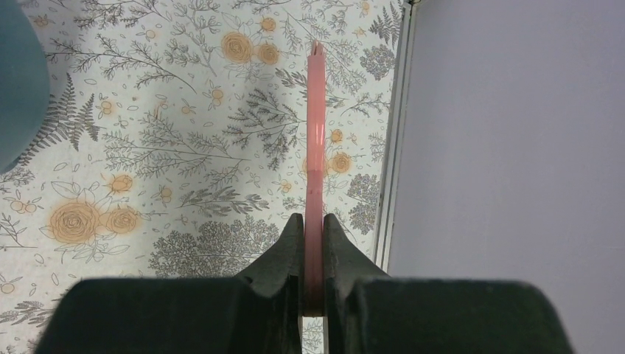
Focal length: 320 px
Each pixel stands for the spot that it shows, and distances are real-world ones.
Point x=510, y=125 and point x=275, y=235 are 32.5 cm apart.
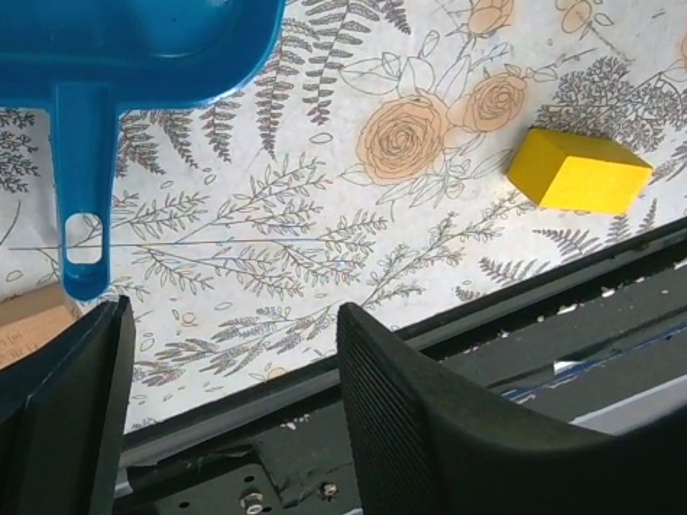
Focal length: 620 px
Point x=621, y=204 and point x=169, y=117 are 20.1 cm apart.
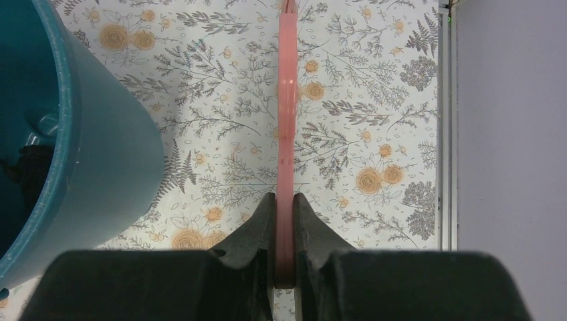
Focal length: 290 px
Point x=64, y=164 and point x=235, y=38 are 35.0 cm apart.
